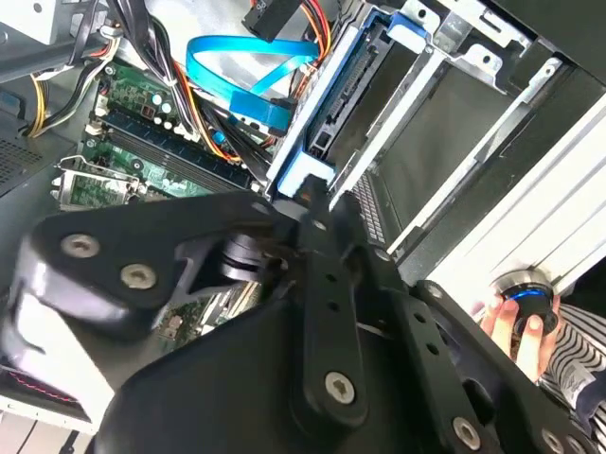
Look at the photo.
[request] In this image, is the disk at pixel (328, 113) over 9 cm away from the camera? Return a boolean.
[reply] True
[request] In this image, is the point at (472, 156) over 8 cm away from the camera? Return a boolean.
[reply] True
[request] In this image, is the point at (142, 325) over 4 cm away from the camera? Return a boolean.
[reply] True
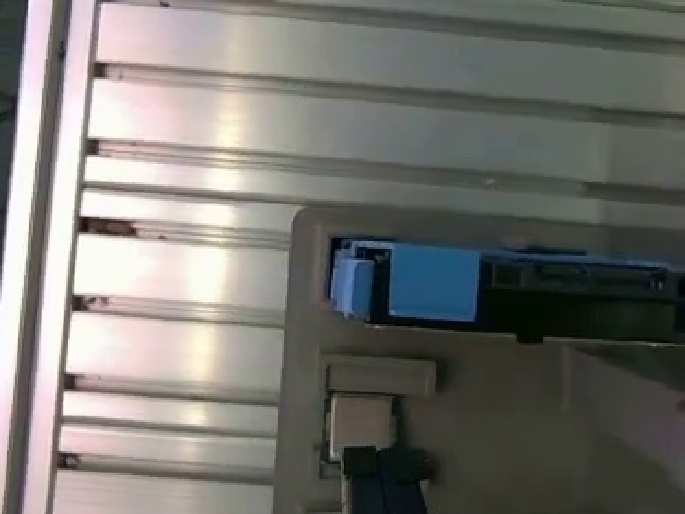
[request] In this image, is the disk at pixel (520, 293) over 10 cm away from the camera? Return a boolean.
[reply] True
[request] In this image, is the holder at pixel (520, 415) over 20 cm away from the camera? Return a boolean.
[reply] True
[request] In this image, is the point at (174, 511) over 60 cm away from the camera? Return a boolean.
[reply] False
